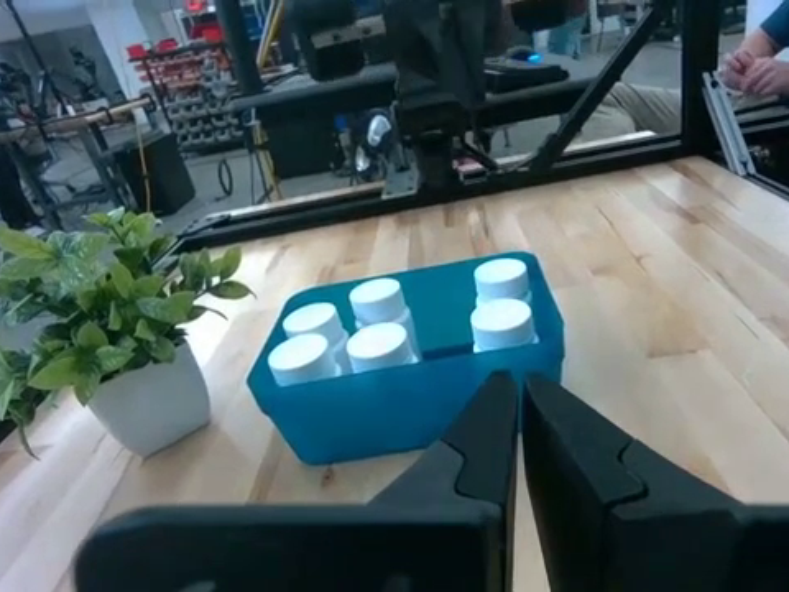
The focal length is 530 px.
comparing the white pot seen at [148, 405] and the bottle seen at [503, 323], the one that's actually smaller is the bottle.
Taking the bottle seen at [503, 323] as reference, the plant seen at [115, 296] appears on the left side in the photo.
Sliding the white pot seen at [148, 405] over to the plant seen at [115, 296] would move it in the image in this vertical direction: up.
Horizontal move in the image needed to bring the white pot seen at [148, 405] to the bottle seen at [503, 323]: right.
